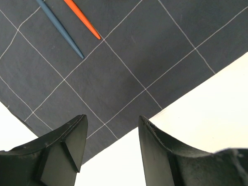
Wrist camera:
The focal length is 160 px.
For the next grasp on the orange stick at pixel (82, 18), shift left or shift right?
Answer:
left
does the gripper need to shift left to line up with the blue stick at pixel (62, 29)
Answer:
yes
Compute the distance along the gripper's forward axis from the finger tips to the blue stick at pixel (62, 29). Report lengths in millimeters. Digits only.
Answer:
145
Forward gap along the gripper's pointing direction between gripper tips and the orange stick at pixel (82, 18), in millimeters? Digits only.
Answer:
150
